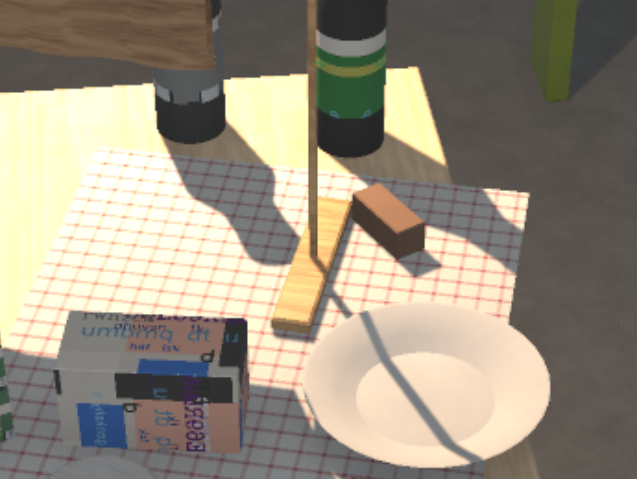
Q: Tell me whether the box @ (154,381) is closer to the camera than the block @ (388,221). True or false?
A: true
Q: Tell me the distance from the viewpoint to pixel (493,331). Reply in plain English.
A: That's 1.38 m.
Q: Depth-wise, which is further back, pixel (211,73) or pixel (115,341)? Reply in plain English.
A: pixel (211,73)
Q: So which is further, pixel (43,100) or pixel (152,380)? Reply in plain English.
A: The more distant is pixel (43,100).
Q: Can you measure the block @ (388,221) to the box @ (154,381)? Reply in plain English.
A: I'd say 0.29 m.
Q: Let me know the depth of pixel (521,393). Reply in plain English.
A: Estimated at 1.34 m.
